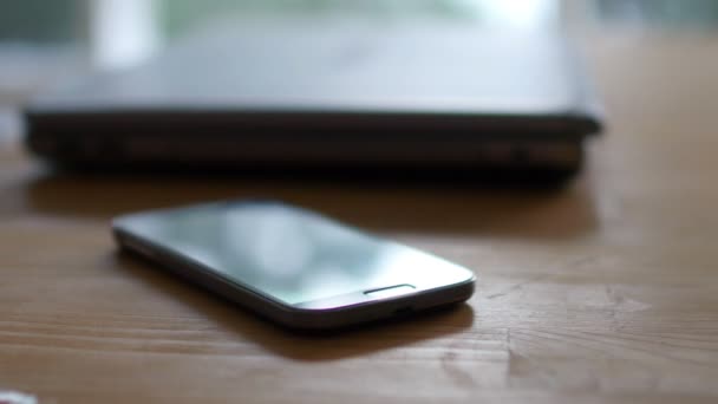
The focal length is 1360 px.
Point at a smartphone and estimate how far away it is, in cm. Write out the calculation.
Pixel: (293, 264)
Edge pixels: (112, 228), (470, 295)
Size in the image = sqrt((470 - 112)^2 + (295 - 228)^2) = 364 px
Actual size: about 15.0 cm
Distance from the camera = focal length * actual size / size in the image = 1360 * 15.0 / 364 = 56.0 cm
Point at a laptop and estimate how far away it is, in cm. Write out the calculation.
Pixel: (327, 104)
Edge pixels: (25, 113), (592, 95)
Size in the image = sqrt((592 - 25)^2 + (113 - 95)^2) = 567 px
Actual size: about 30.6 cm
Distance from the camera = focal length * actual size / size in the image = 1360 * 30.6 / 567 = 73.4 cm
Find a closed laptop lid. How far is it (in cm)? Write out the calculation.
Pixel: (346, 73)
Edge pixels: (34, 102), (578, 73)
Size in the image = sqrt((578 - 34)^2 + (102 - 73)^2) = 545 px
Actual size: about 31.4 cm
Distance from the camera = focal length * actual size / size in the image = 1360 * 31.4 / 545 = 78.4 cm
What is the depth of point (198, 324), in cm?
52.9
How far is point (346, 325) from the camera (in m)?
0.517
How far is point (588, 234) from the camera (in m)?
0.642
